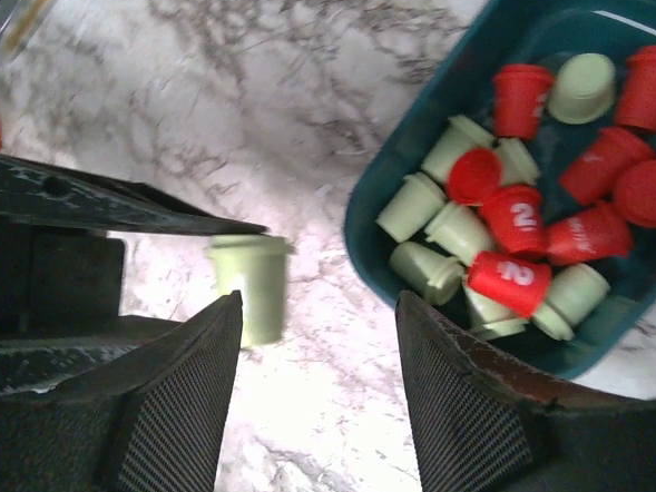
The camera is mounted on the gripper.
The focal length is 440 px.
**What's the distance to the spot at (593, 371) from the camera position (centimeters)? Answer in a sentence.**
The camera depth at the spot at (593, 371) is 27.4cm.

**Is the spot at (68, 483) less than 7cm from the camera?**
yes

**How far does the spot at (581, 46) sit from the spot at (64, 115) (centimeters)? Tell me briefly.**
Straight-line distance, the spot at (64, 115) to the spot at (581, 46): 50.4cm.

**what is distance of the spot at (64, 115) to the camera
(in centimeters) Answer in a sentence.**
The spot at (64, 115) sits 48.6cm from the camera.

